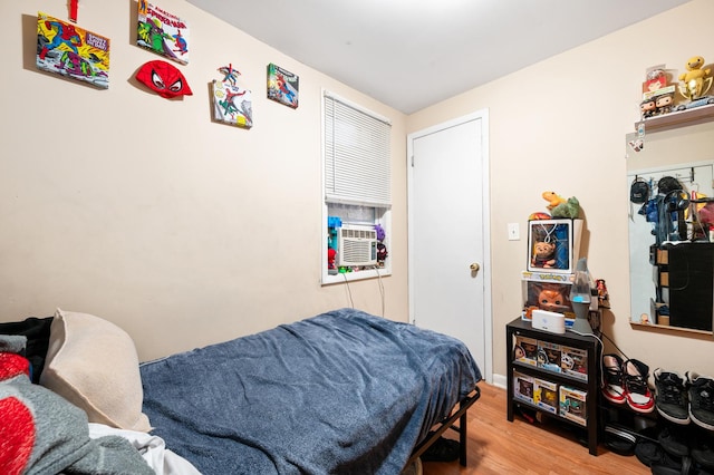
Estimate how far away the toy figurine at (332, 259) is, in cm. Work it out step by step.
Edge pixels: (331, 247), (331, 269)
Physical size ≈ 18.7 cm
Apparent size = 269 - 247 = 22 px
Focal length ≈ 280 px
Distance from the camera = focal length × physical size / apparent size = 280 × 18.7 / 22 = 238.0 cm
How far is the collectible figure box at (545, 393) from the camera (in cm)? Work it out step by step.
Edge pixels: (546, 380), (546, 411)
Physical size ≈ 20.1 cm
Apparent size = 411 - 380 = 31 px
Distance from the camera = focal length × physical size / apparent size = 280 × 20.1 / 31 = 181.5 cm
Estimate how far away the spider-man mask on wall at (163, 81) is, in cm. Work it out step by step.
Edge pixels: (143, 64), (191, 96)
Physical size ≈ 31.8 cm
Apparent size = √((191 - 143)² + (96 - 64)²) = 58 px
Distance from the camera = focal length × physical size / apparent size = 280 × 31.8 / 58 = 153.5 cm
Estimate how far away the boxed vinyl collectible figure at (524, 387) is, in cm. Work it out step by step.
Edge pixels: (514, 371), (532, 403)
Physical size ≈ 25.3 cm
Apparent size = √((532 - 514)² + (403 - 371)²) = 37 px
Distance from the camera = focal length × physical size / apparent size = 280 × 25.3 / 37 = 191.5 cm
